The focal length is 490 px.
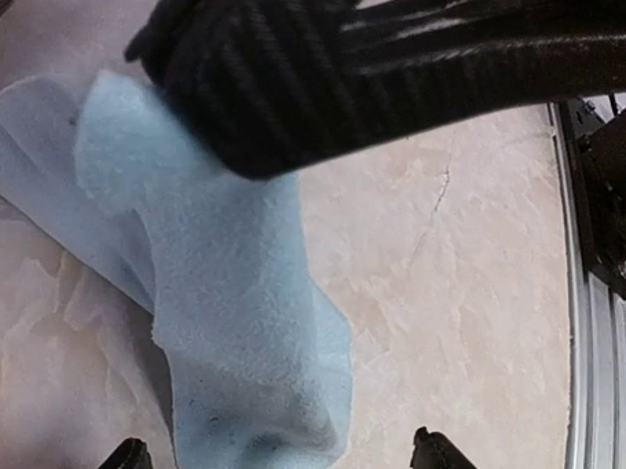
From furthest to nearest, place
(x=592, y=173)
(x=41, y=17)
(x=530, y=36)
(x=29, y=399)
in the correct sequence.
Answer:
1. (x=592, y=173)
2. (x=41, y=17)
3. (x=29, y=399)
4. (x=530, y=36)

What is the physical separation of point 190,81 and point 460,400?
169mm

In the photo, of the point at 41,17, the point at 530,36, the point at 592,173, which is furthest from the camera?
the point at 592,173

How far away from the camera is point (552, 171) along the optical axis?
30.1 cm

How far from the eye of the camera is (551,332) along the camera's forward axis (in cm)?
22.0

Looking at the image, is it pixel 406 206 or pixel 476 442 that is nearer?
pixel 476 442

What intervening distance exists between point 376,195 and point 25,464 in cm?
15.9

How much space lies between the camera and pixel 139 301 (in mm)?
131

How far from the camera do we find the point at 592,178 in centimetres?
30.5

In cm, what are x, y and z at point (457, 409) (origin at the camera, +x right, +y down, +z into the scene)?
(5.5, 6.5, 17.0)

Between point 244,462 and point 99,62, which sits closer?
point 244,462

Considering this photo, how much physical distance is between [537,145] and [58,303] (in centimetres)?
30.2

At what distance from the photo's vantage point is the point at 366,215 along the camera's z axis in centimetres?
19.2

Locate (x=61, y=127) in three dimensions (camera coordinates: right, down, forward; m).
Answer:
(-0.080, -0.034, 0.139)

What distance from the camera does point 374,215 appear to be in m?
0.194

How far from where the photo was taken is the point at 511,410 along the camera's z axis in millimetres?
183

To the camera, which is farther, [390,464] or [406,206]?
[406,206]

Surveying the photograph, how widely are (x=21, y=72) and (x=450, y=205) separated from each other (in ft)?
0.624

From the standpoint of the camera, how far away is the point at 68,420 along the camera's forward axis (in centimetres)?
10.7

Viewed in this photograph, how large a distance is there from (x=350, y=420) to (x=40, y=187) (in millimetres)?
119

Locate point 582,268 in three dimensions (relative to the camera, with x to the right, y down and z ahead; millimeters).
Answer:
(164, 22, 264)

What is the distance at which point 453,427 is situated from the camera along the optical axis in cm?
16.5
